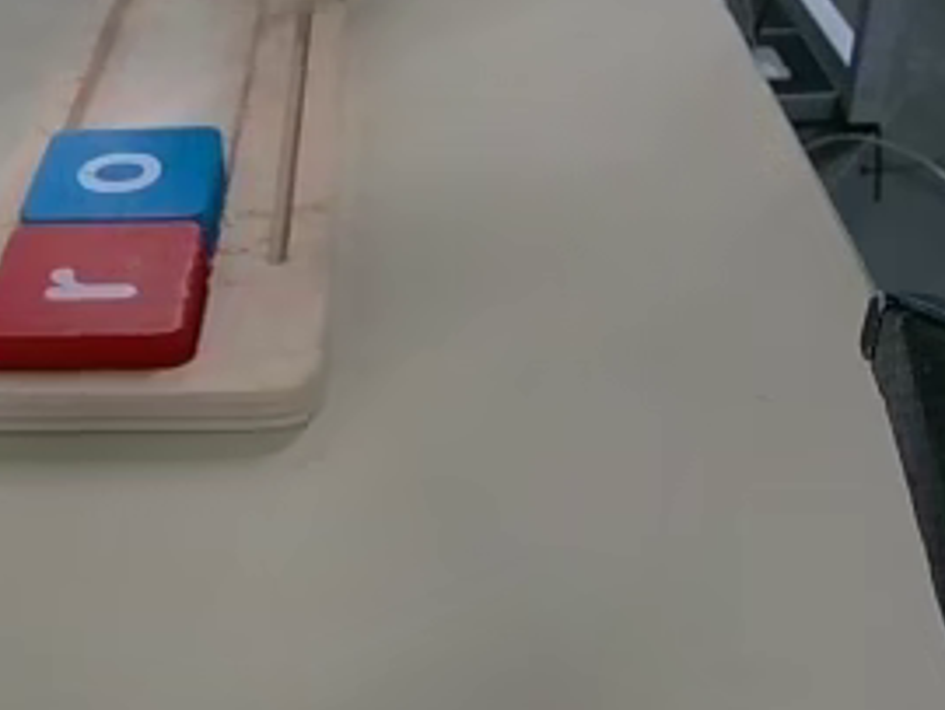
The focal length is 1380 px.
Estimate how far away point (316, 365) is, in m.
0.20
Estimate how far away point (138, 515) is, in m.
0.19
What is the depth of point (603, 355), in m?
0.21
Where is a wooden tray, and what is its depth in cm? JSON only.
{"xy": [253, 26], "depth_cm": 31.0}
